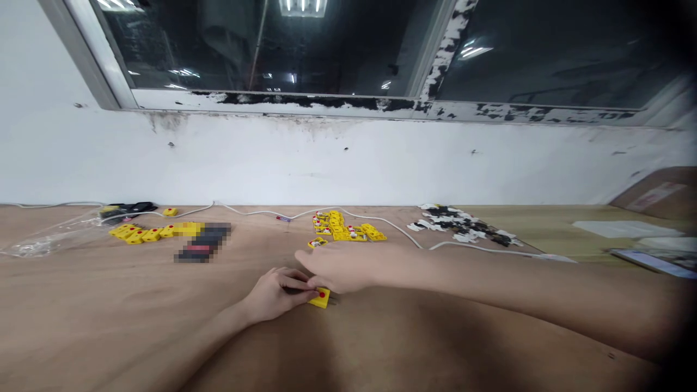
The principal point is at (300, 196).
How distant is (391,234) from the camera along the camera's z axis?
53.9 centimetres

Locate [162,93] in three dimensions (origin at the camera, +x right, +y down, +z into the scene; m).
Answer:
(-0.400, -0.396, 0.501)

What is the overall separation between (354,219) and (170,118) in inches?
28.10

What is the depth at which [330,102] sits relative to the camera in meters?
0.532

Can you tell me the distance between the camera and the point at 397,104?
54.5cm

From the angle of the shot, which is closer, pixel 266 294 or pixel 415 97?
pixel 266 294

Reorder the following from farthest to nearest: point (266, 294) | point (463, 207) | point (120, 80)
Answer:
1. point (463, 207)
2. point (120, 80)
3. point (266, 294)

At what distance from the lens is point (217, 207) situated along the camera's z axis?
696 millimetres

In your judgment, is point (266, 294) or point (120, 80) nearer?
point (266, 294)

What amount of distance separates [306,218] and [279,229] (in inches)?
4.25

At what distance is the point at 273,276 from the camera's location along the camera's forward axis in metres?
0.312

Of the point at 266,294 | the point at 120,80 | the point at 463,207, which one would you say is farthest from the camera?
the point at 463,207

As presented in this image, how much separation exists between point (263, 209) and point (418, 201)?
673 millimetres

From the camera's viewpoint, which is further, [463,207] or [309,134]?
[463,207]

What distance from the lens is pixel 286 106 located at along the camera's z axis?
0.535 m

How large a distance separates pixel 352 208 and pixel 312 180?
0.220m

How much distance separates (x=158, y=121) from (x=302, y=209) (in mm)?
601

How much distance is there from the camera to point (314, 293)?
12.45 inches

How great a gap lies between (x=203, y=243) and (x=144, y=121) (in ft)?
1.651

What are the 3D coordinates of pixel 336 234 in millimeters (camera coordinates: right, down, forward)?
(107, 151, 520)

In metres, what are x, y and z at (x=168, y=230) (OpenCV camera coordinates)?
(-0.401, 0.137, 0.523)

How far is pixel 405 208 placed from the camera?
2.368 feet

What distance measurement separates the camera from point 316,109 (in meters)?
0.541
